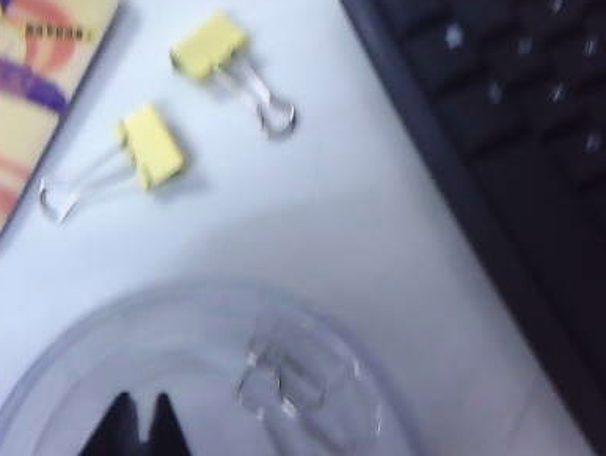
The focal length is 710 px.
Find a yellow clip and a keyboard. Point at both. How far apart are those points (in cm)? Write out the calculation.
Yellow clip: at (214, 51), depth ≈ 25.4 cm
Keyboard: at (536, 38), depth ≈ 24.6 cm
Gap across the image ≈ 11.1 cm
Depth gap = 25.4 − 24.6 = 0.8 cm
Straight-line distance = √(gap across the image² + depth gap²) = √(11.1² + 0.8²) = 11.1 cm
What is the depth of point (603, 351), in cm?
21.0
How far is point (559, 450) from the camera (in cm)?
21.5
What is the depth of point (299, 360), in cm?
22.1
